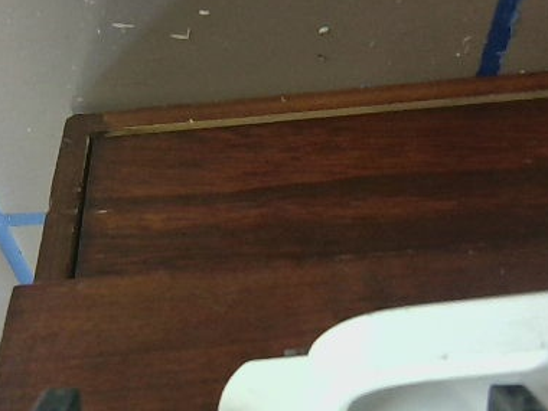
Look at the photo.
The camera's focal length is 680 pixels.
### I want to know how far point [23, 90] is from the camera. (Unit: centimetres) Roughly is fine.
about 28 centimetres

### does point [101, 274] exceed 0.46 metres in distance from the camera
no

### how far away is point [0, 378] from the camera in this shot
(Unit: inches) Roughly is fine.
about 7 inches

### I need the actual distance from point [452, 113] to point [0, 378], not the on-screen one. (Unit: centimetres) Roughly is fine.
about 20 centimetres

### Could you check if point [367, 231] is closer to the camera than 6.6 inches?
no

